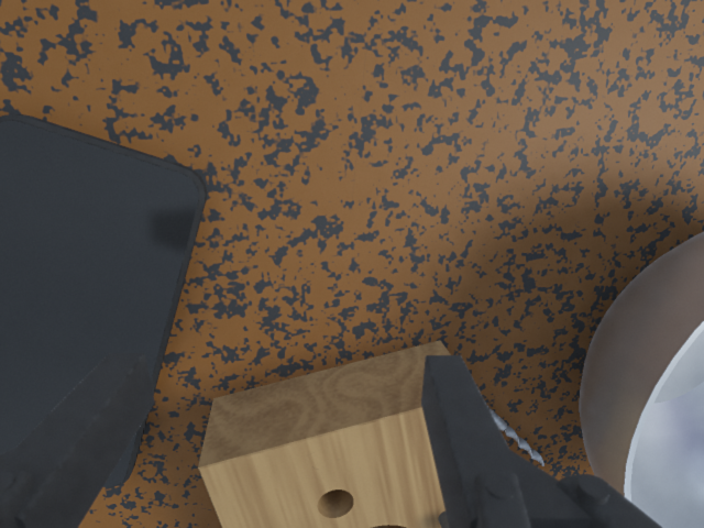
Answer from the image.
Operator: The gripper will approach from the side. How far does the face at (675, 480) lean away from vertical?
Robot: approx. 38°
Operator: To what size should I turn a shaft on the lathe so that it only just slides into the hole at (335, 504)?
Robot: approx. 1.5 centimetres
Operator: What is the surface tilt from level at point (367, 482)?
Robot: approx. 0°
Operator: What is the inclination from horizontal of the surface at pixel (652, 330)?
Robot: approx. 82°
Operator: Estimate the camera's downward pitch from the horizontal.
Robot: approx. 69°
